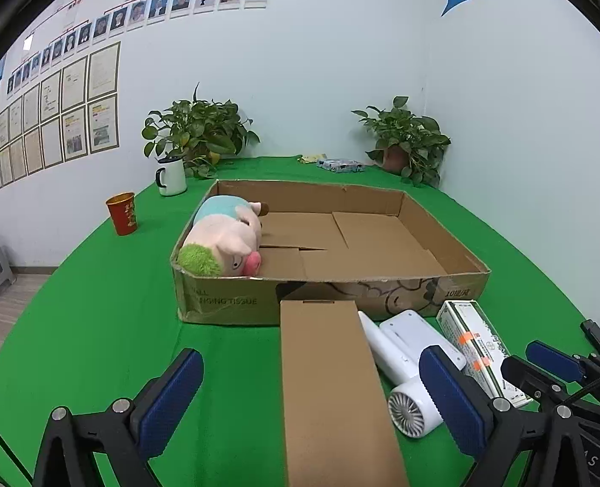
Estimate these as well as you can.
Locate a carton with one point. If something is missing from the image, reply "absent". (438, 237)
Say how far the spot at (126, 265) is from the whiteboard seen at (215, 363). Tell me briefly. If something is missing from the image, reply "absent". absent
